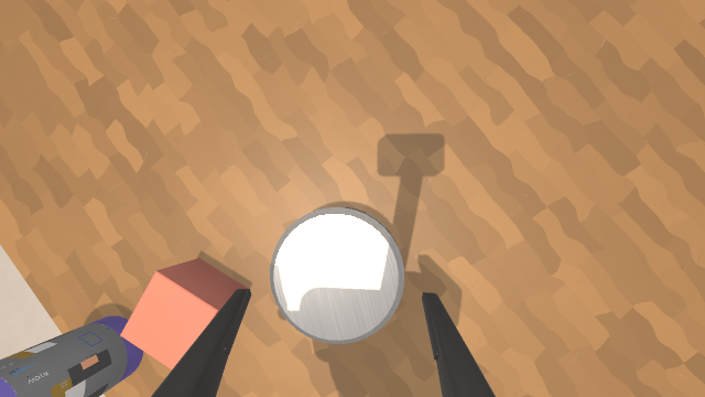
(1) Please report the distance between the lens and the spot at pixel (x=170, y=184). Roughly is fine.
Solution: 23 cm or so.
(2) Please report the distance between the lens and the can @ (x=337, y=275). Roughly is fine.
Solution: 18 cm or so.
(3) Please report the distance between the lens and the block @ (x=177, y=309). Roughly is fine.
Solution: 18 cm or so.
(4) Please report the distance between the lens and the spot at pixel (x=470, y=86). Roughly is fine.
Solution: 21 cm or so.
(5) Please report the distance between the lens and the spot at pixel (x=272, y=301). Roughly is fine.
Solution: 22 cm or so.
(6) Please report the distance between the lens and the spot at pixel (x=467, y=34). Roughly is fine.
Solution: 21 cm or so.
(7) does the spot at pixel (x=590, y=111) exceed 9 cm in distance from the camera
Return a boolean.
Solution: true
